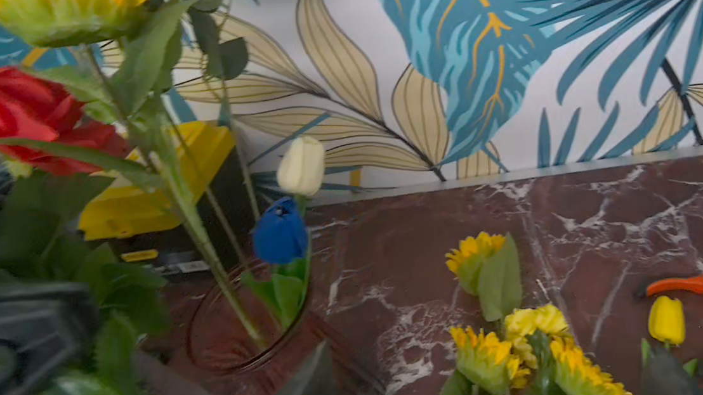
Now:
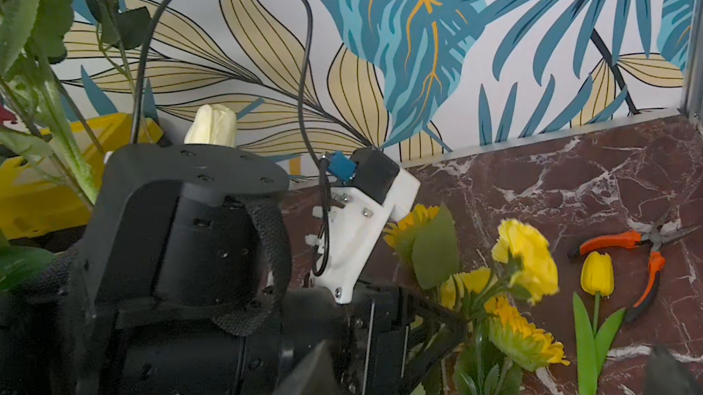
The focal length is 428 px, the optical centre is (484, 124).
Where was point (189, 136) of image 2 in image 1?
[282, 170]
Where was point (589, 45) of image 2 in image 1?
[658, 73]
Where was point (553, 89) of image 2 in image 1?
[617, 115]
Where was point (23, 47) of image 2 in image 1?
[150, 90]
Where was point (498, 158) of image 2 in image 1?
[557, 184]
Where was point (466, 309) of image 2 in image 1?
[531, 347]
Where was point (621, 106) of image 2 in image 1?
[687, 135]
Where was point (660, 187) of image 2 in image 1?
out of view
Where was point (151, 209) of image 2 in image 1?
moved
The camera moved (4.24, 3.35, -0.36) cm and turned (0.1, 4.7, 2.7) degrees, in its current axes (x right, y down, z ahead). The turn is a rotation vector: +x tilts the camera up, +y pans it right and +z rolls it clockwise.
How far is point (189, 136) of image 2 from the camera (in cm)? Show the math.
In image 1: (282, 170)
Lens distortion: small
Without the rotation = (282, 170) rotated by (-0.1, -4.7, -2.7) degrees = (240, 184)
Disparity in x = 240 - 189 = 51 px
Pixels from centre = 240 - 484 = -244 px
Depth = (focal length * move right - pixels from centre * move ahead) / disparity = (428 * 4.24 - (-244) * (-0.36)) / 51 = (1814.72 - 87.84) / 51 = 1726.88 / 51 = 33.9 cm
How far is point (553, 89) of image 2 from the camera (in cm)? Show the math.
In image 1: (617, 115)
Lens distortion: small
Without the rotation = (617, 115) rotated by (-0.1, -4.7, -2.7) degrees = (579, 111)
Disparity in x = 579 - 553 = 26 px
Pixels from centre = 579 - 484 = 95 px
Depth = (focal length * move right - pixels from centre * move ahead) / disparity = (428 * 4.24 - 95 * (-0.36)) / 26 = (1814.72 - (-34.2)) / 26 = 1848.92 / 26 = 71.1 cm
